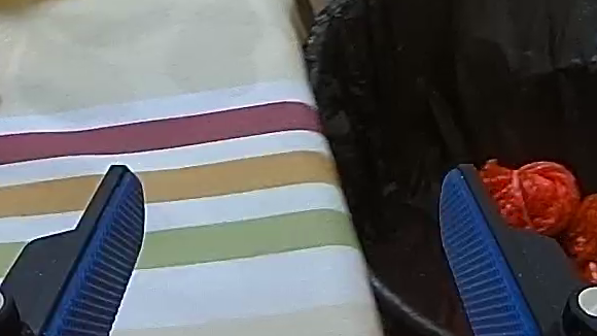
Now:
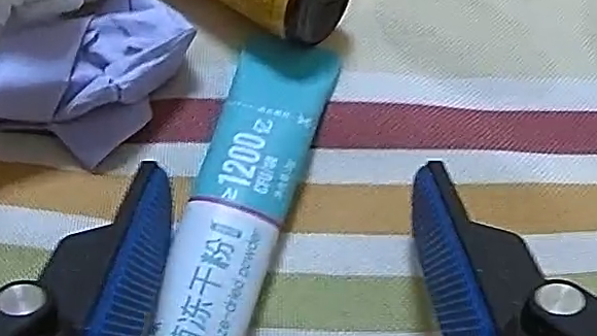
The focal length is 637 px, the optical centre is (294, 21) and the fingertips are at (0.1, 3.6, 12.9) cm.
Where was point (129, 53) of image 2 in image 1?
out of view
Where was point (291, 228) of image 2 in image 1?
out of view
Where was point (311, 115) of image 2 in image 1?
out of view
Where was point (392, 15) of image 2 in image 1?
[27, 77]
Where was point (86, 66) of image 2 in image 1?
out of view
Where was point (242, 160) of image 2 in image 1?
out of view
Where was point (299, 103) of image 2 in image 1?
out of view
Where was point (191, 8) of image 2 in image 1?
out of view
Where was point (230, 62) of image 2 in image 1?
out of view
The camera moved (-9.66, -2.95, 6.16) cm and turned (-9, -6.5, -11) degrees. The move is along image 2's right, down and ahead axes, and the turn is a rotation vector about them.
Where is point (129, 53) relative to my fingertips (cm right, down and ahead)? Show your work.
Match in image 1: out of view, so can't triangulate
Depth by eye ~ 13.9 cm
Right of the camera = (x - centre x) * depth / focal length = (129 - 294) * 13.9 / 637 = -3.6 cm
Down from the camera = (y - centre y) * depth / focal length = (53 - 21) * 13.9 / 637 = 0.7 cm
Offset = (right, down, depth) - fingertips = (-3.6, 0.7, 13.9) - (0.1, 3.6, 12.9) = (-3.7, -2.9, 1.0) cm
Would the fingertips close on that exact spot? no
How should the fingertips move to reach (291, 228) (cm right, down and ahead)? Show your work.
Match in image 1: out of view, so can't triangulate
Depth by eye ~ 12.7 cm
Right of the camera ~ 0.0 cm
Down from the camera ~ 4.3 cm
Offset = (right, down, depth) - fingertips = (0.0, 4.3, 12.7) - (0.1, 3.6, 12.9) = (-0.1, 0.7, -0.2) cm
Would the fingertips close on that exact spot? yes
